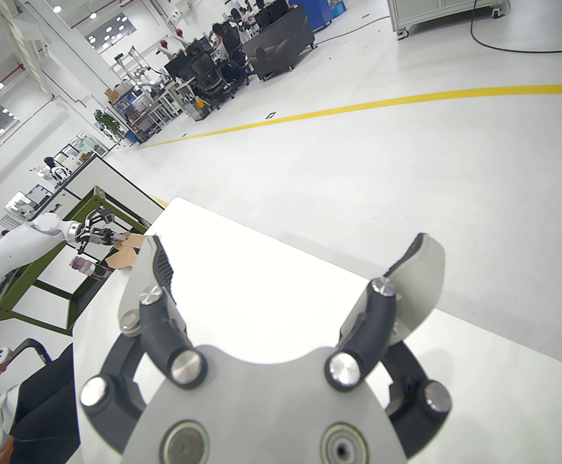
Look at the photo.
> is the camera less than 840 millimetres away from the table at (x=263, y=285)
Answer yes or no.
Yes
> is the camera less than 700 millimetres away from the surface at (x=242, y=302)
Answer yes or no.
Yes
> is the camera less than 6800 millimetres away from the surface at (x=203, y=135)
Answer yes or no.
Yes
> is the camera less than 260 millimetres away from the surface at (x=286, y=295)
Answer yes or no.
No
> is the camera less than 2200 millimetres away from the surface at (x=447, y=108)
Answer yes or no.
Yes
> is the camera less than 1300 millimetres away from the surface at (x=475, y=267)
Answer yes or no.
Yes
